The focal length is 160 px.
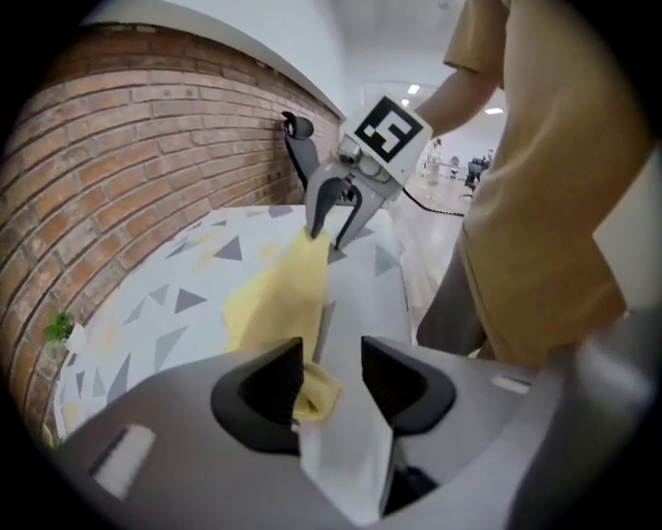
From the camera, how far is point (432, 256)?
1426mm

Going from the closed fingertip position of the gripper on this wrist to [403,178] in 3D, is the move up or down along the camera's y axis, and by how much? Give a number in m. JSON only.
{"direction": "up", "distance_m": 0.141}

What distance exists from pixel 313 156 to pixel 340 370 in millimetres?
1197

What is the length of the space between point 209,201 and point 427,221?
8.118 ft

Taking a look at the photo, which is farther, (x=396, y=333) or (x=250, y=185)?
(x=250, y=185)

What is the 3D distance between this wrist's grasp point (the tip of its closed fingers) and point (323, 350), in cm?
4.0

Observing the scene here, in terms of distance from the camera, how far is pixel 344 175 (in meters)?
0.18

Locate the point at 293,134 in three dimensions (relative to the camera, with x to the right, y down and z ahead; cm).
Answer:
(-22.2, -72.6, 70.8)

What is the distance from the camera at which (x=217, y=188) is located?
18.90 inches

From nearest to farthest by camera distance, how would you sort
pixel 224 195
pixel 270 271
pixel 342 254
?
pixel 270 271, pixel 342 254, pixel 224 195

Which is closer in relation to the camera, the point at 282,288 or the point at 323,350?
the point at 323,350

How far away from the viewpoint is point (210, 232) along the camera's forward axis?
1.129ft

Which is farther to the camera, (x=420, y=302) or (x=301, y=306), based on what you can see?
(x=420, y=302)

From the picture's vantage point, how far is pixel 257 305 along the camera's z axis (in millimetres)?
168

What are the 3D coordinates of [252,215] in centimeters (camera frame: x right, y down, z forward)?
(-22.5, -13.4, 39.9)

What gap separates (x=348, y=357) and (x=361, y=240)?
0.638 ft

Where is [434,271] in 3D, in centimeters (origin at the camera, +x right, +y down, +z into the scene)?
(91.9, 7.6, 125.0)

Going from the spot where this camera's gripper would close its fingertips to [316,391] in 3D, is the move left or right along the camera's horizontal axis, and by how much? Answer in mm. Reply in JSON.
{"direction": "left", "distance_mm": 22}

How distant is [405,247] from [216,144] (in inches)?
66.02

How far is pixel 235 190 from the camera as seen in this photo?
0.57m

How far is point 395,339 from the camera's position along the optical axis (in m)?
0.14

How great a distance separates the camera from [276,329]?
5.94 inches

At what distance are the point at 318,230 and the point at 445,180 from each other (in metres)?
5.27

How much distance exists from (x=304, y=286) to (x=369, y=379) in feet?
0.41

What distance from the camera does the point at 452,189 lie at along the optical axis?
3304mm

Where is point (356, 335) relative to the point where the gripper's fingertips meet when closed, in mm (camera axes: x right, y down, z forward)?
(15, 18, 33)

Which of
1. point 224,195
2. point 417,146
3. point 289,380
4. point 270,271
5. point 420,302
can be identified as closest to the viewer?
point 289,380
